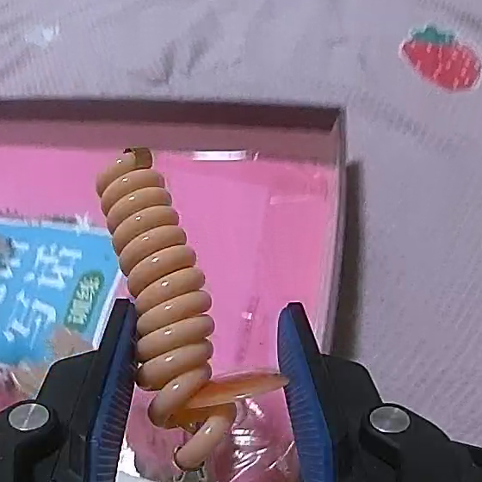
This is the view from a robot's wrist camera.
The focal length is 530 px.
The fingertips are 8.3 centimeters off the bed.
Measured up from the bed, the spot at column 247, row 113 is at 2.3 centimeters.
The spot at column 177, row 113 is 2.2 centimeters above the bed.
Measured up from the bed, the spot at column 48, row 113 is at 2.1 centimeters.
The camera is 20.1 centimeters above the bed.
